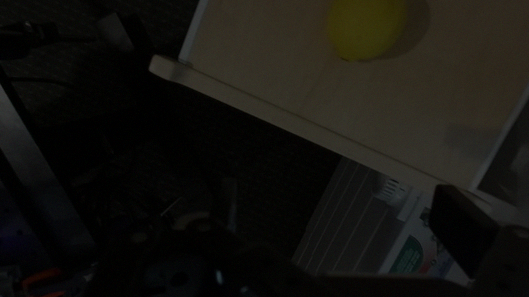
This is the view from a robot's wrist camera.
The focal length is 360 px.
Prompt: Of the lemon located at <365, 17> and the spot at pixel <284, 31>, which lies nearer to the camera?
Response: the lemon located at <365, 17>

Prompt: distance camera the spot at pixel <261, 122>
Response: about 1.132 m

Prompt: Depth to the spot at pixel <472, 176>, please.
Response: about 0.398 m

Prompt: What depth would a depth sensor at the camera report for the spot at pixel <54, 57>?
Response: about 1.089 m

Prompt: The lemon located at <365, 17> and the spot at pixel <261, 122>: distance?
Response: about 0.825 m

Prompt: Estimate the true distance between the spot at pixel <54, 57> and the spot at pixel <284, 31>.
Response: about 0.973 m

